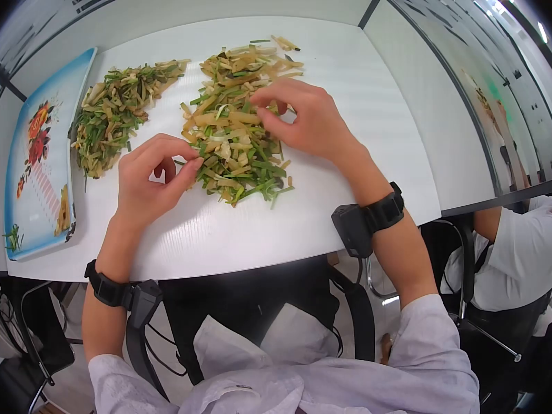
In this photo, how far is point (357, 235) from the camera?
0.24 m

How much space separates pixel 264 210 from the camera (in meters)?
0.27

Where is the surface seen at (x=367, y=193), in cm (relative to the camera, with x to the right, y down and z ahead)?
(11.0, -1.6, 23.9)

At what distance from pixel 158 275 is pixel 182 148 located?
168 millimetres

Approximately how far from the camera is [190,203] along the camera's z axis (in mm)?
254

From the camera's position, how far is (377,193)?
0.772 feet

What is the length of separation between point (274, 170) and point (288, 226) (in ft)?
0.24

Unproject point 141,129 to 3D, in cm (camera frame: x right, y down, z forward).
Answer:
(-20.3, -11.5, 25.8)

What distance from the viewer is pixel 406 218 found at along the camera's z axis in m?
0.23

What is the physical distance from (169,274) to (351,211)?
0.24 m

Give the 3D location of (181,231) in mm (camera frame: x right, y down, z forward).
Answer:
(-119, 32, 249)

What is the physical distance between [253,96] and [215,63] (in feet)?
0.43

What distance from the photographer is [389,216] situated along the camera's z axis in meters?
0.23

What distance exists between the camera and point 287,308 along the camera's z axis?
40.7 centimetres

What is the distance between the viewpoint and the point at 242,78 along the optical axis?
0.27 metres

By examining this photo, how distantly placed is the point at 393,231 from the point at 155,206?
0.28m

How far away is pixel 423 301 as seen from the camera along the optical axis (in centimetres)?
21.5
